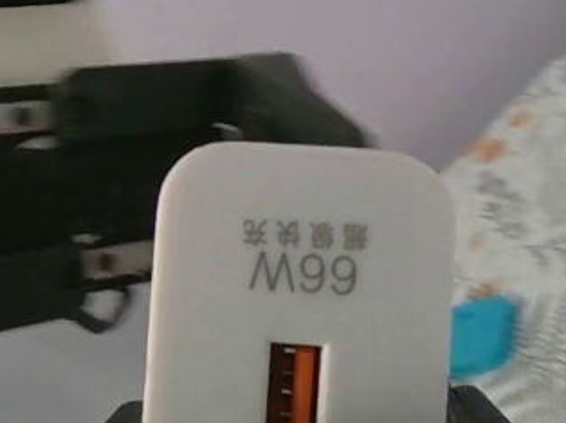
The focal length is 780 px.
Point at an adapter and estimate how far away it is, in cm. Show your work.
Position in the image: (305, 233)
Edge pixels: (149, 361), (446, 375)
Span in the image = √((446 - 149)² + (375 - 361)²) = 297 px
True span ≈ 3.1 cm
Depth = focal length · true span / span in the image = 780 · 3.1 / 297 = 8.1 cm
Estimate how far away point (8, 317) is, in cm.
19.7
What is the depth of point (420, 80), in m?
0.765
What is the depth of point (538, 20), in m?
0.764
